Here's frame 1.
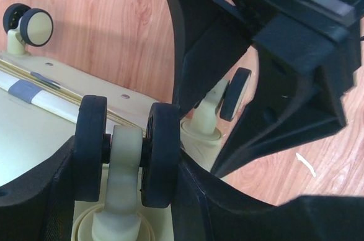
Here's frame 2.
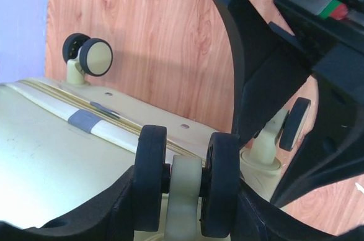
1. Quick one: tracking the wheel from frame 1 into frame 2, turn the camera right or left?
right
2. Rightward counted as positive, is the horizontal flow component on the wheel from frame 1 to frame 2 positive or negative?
positive
